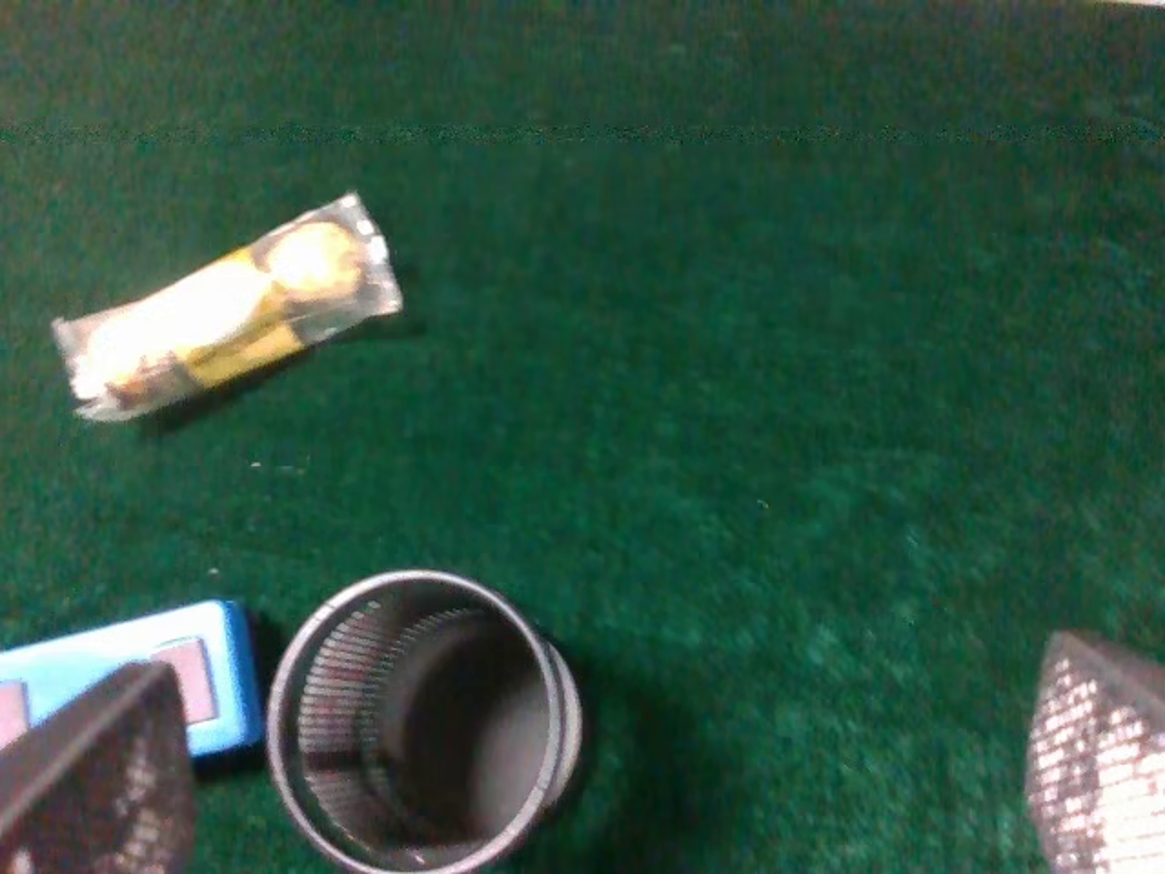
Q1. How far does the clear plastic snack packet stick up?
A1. 0.035 m

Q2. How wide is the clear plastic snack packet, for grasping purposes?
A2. 0.045 m

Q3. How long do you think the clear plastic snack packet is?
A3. 0.139 m

